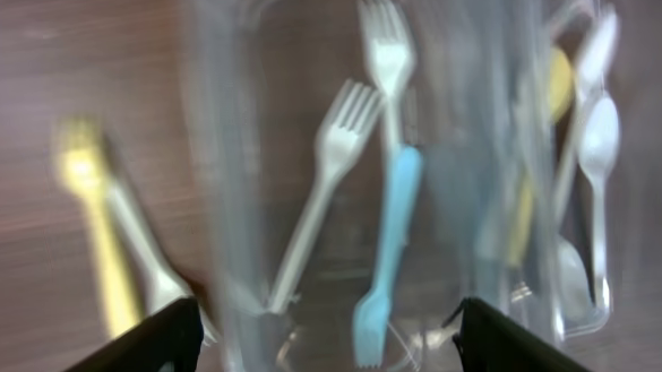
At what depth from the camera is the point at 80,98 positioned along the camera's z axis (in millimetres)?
230

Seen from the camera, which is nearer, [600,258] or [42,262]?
[42,262]

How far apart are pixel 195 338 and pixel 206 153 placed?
17.4 centimetres

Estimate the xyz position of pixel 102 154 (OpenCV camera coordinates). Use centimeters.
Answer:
(-14.7, -2.0, 23.6)

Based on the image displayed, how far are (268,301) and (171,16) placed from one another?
19.9 centimetres

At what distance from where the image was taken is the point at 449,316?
10.92 inches

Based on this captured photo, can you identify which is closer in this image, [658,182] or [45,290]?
[45,290]

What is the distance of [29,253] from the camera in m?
0.239

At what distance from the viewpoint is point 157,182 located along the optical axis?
9.53 inches

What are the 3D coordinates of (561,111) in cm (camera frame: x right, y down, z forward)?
(16.9, -5.5, 26.6)

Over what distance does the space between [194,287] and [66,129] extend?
0.131 m

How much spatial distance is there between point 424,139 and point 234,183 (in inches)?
5.30

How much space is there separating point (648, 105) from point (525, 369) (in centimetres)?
31.0

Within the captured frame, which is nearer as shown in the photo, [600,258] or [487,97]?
[487,97]

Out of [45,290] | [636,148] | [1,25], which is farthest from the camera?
[636,148]

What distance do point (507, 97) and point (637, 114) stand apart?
0.354ft

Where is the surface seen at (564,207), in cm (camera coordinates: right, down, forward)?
(17.8, 1.6, 27.6)

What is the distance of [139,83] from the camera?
23.3cm

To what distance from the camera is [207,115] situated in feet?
0.788

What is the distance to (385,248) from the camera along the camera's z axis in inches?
10.42

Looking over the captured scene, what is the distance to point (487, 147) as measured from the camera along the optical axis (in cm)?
26.3

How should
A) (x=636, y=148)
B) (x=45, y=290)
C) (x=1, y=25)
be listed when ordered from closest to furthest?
(x=1, y=25) → (x=45, y=290) → (x=636, y=148)

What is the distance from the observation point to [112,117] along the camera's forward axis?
0.234 meters
